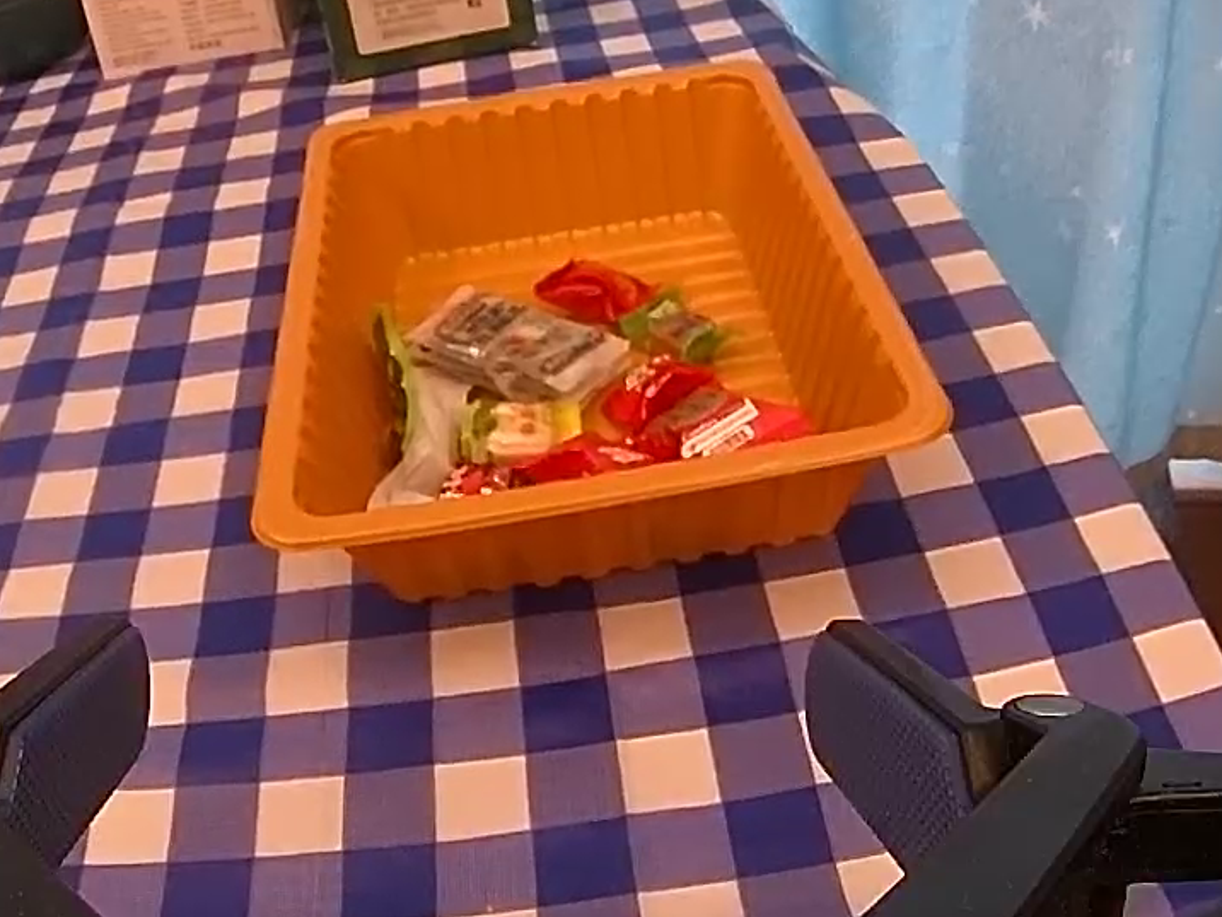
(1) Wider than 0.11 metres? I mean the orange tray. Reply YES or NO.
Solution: YES
